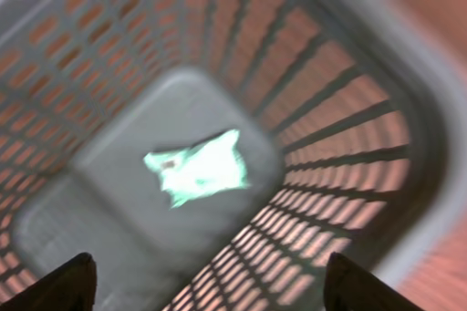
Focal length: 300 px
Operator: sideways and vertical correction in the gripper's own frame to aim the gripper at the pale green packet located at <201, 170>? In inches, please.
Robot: The gripper should go 0.2 inches left and 4.6 inches down.
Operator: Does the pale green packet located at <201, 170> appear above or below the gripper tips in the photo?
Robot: In the photo, the pale green packet located at <201, 170> is above the gripper tips.
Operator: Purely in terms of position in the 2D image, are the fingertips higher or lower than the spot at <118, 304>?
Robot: In the 2D image, the fingertips appear higher than the spot at <118, 304>.
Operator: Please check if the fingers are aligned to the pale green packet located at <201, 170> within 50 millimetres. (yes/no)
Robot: no
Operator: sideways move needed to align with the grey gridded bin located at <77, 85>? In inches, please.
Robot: Something like 4.9 inches left.
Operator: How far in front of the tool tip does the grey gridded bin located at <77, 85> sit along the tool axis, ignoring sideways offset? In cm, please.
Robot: Approx. 22.4 centimetres.
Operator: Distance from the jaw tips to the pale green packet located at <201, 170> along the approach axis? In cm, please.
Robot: Around 29.9 centimetres forward.
